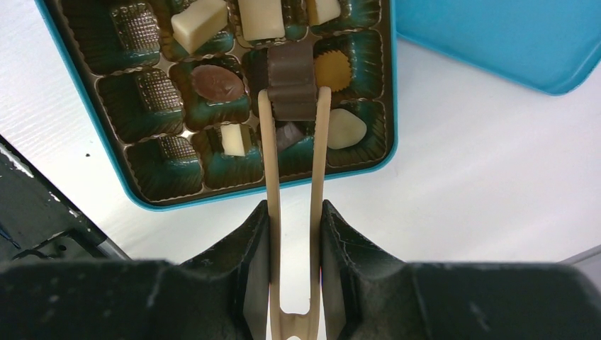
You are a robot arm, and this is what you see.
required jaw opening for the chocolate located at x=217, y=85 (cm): 2.2
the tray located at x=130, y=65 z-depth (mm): 191
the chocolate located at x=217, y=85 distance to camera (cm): 20.0
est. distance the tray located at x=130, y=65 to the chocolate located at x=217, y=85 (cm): 5.4
